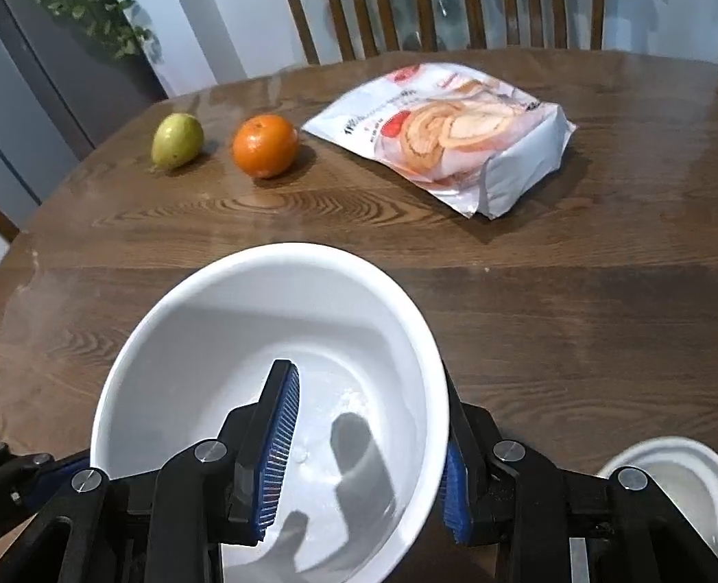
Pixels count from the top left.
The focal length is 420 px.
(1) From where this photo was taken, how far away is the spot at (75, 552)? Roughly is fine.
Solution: 48 mm.
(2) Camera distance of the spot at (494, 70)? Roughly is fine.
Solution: 398 mm.
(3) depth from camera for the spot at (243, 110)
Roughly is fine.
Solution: 465 mm.
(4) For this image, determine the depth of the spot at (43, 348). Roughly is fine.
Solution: 320 mm.
